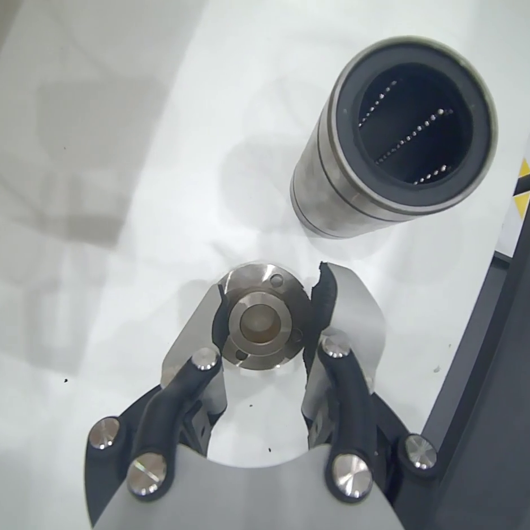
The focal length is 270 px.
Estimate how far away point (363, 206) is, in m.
0.082
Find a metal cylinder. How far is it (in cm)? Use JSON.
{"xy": [403, 139], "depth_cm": 10.1}
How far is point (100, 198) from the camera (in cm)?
13.9
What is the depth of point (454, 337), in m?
0.153
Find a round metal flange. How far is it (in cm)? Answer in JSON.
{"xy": [269, 305], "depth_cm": 12.8}
